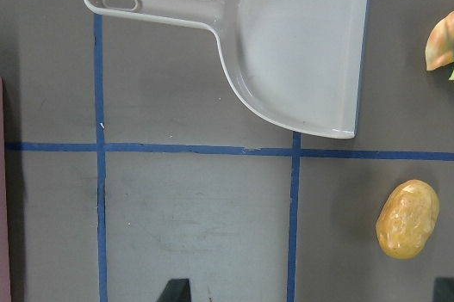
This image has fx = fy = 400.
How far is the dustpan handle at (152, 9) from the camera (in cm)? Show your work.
Actual size ≈ 13.2 cm
Endpoints: (90, 9), (222, 9)
Apparent size = 222 - 90 = 132 px
Distance = focal length · actual size / apparent size = 400 · 13.2 / 132 = 40.0 cm
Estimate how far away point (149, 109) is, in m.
0.485
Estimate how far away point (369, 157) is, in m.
0.492
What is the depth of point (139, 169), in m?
0.493
